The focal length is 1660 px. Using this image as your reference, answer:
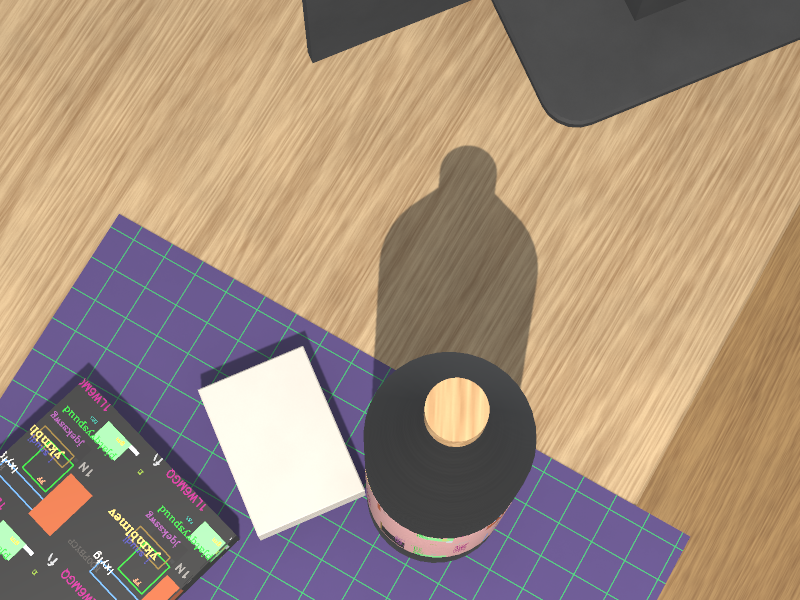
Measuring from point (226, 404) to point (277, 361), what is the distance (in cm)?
4.2

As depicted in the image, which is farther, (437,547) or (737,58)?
(737,58)

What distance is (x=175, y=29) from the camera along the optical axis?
1.141 m

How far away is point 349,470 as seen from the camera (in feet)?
3.419

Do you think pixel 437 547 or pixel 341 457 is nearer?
pixel 437 547

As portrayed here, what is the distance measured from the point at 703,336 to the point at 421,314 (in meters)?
0.187

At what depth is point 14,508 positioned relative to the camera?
1.034 metres

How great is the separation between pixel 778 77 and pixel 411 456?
480 millimetres

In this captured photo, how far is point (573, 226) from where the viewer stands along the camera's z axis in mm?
1111

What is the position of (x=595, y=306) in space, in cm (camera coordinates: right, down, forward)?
(13.0, 0.4, 109.8)

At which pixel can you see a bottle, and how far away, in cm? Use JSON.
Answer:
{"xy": [445, 454], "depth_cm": 78.7}

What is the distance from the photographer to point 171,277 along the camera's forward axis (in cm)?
109.8

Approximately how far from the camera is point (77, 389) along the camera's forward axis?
1053mm

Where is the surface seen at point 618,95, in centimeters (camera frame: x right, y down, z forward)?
(14.8, -13.9, 112.3)

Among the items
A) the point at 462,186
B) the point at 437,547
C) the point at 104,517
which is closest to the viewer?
the point at 437,547

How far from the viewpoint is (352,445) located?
3.519 ft

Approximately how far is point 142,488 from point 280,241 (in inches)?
7.47

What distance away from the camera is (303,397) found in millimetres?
1053
